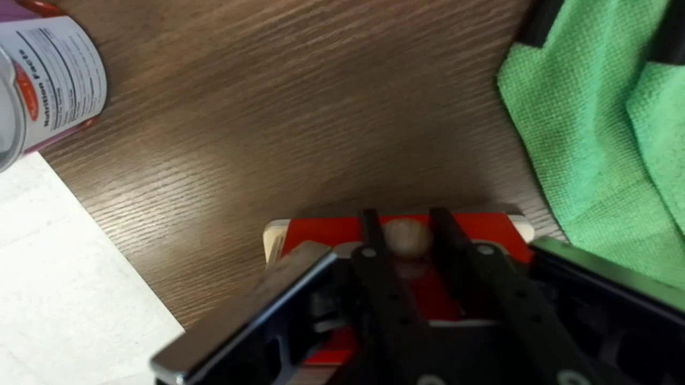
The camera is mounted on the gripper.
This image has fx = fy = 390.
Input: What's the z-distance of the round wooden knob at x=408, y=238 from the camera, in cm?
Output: 16.0 centimetres
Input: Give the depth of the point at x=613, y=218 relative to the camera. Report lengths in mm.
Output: 207 millimetres
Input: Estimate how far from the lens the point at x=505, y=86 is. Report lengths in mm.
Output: 185 millimetres
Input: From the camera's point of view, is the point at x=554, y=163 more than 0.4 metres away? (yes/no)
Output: no
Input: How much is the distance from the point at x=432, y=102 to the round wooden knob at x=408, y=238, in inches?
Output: 3.0 inches
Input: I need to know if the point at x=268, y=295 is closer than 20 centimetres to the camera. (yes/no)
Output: yes
